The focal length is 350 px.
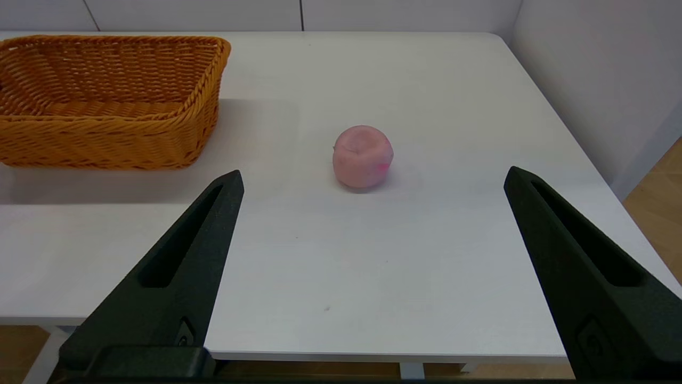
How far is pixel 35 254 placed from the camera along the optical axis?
29.1 cm

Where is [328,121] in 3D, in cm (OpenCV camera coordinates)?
(-1.7, -9.1, 43.2)

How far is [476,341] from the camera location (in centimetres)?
23.5

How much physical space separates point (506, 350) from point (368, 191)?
176 mm

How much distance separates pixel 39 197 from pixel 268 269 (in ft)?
0.84

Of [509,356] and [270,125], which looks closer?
[509,356]

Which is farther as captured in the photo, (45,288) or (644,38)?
(644,38)

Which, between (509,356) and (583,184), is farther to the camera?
(583,184)

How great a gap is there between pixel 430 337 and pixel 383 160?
0.16m

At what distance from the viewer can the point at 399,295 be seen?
260 millimetres

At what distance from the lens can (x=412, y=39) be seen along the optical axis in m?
0.63

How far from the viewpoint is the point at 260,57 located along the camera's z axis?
57.2 cm

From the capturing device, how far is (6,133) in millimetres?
309

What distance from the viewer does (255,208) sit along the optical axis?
326 mm

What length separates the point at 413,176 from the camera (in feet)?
1.17

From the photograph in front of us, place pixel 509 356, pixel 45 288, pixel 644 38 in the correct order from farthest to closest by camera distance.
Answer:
pixel 644 38, pixel 45 288, pixel 509 356

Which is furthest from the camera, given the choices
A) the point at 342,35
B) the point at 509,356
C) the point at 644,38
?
the point at 342,35

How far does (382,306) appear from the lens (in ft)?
0.83

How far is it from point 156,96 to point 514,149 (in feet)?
1.50

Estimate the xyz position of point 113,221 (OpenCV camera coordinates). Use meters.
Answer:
(-0.211, 0.025, 0.316)

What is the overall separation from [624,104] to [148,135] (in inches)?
18.72

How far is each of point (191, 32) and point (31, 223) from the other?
485 millimetres

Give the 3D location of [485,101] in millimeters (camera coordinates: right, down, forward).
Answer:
(195, -127, 465)
